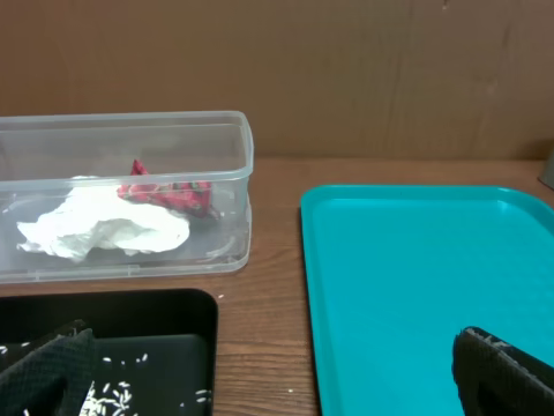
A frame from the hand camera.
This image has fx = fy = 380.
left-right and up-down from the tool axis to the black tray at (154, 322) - left by 9.7 cm; down by 13.7 cm
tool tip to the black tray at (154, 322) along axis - 15.4 cm
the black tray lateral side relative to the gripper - left
